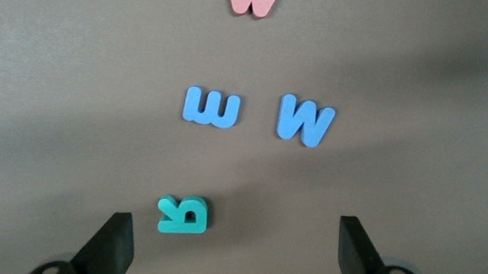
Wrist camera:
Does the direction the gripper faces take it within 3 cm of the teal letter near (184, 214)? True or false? false
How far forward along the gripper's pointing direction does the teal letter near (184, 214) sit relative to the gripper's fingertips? 3.2 in
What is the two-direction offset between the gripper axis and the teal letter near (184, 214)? 1.7 in to the left; 1.0 in down
